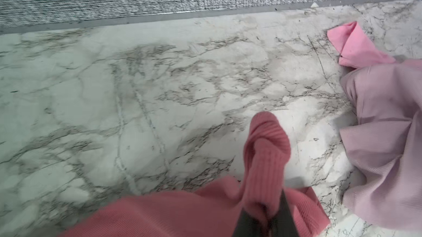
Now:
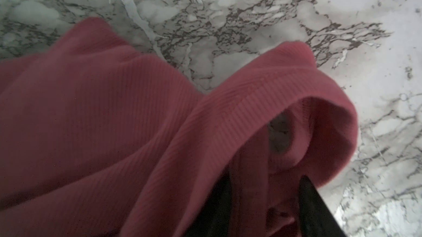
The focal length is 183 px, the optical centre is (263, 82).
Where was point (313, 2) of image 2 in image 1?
[227, 170]
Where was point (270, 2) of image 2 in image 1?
[206, 173]
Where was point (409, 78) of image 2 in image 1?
hidden
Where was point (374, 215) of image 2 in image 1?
out of view
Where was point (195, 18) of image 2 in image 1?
[167, 186]
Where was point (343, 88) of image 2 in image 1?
hidden
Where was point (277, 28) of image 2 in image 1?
hidden
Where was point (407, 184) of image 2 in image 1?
out of view
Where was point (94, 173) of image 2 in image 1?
out of view
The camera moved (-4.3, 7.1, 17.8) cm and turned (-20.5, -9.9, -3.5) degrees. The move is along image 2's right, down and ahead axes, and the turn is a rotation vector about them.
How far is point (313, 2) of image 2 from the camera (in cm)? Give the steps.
In image 1: (227, 170)
Lens distortion: small, but non-square pixels can throw off triangulation
Depth by eye: about 13.0 cm
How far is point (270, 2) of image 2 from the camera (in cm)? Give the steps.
In image 1: (206, 173)
Lens distortion: small, but non-square pixels can throw off triangulation
Depth by eye: about 13.1 cm
